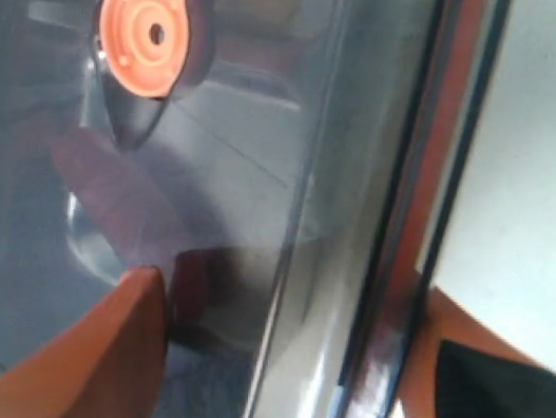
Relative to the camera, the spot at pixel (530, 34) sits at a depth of 6 inches.
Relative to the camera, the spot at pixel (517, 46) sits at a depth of 6 inches.
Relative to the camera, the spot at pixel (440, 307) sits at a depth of 4 inches.
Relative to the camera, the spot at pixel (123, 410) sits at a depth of 4 inches.
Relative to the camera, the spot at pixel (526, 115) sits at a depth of 6 inches.
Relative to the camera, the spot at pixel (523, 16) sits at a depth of 6 inches.
